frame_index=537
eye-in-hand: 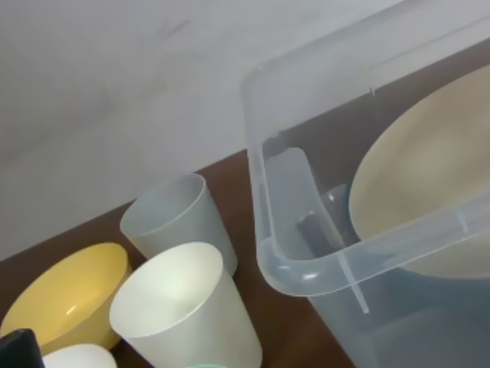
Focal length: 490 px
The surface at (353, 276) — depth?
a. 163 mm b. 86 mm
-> a
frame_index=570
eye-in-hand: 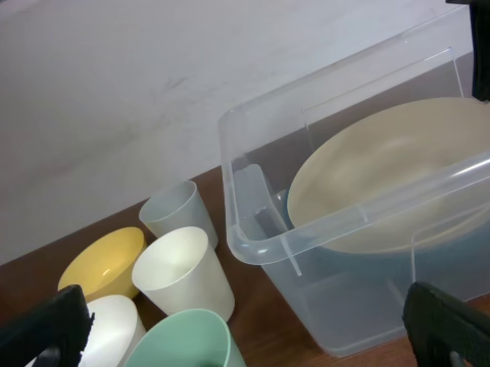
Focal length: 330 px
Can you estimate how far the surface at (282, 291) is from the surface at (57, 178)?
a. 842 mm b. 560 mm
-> b
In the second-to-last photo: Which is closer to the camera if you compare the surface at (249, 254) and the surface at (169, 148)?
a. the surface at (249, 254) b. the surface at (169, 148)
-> a
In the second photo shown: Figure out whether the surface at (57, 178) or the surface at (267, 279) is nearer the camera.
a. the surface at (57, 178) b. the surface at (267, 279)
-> b
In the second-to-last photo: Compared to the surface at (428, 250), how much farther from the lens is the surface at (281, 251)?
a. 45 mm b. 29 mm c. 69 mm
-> b
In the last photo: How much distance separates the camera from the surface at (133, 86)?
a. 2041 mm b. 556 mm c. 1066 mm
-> b
